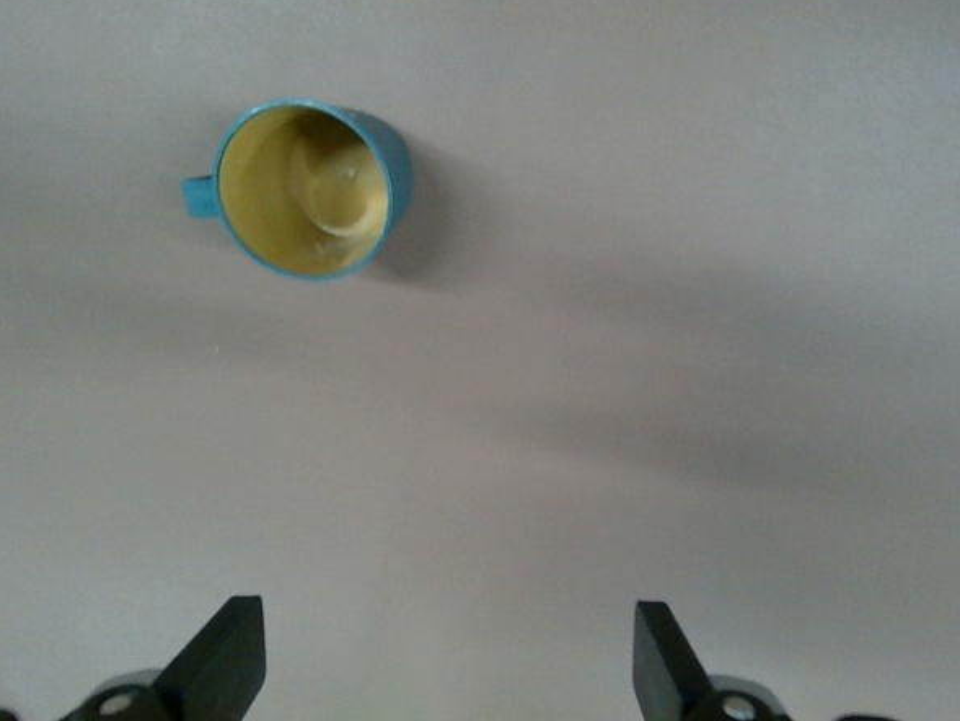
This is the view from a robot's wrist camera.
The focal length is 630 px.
[INFO] the cup near (307,190) vertical displacement from fingertip boresight, wrist camera: Up: 150 mm.
[INFO] end effector advance needed to reach the cup near (307,190): 233 mm.
[INFO] TCP lateral offset to the cup near (307,190): Left: 100 mm.
